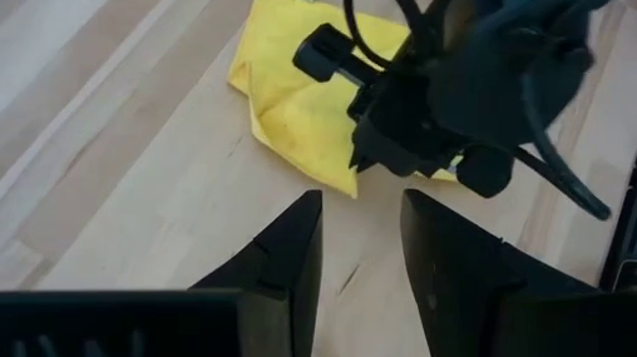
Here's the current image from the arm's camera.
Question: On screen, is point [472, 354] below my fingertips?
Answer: yes

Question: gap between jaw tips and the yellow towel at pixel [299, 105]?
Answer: 0.329 m

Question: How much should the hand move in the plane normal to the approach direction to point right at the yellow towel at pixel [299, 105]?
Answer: left 0.034 m; down 0.054 m

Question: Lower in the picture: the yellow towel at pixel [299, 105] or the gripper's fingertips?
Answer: the gripper's fingertips

